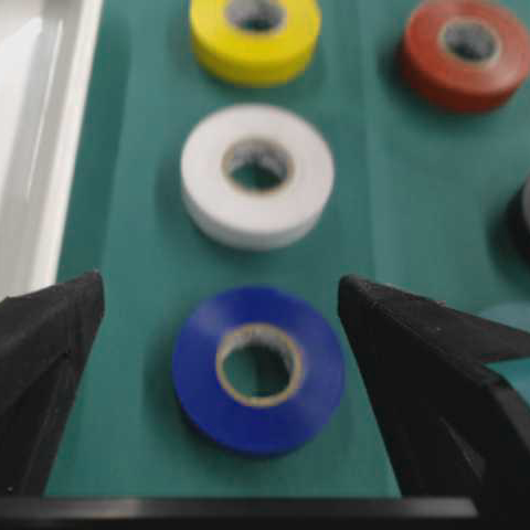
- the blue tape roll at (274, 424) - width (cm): 7.3
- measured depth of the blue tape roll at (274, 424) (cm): 28.9
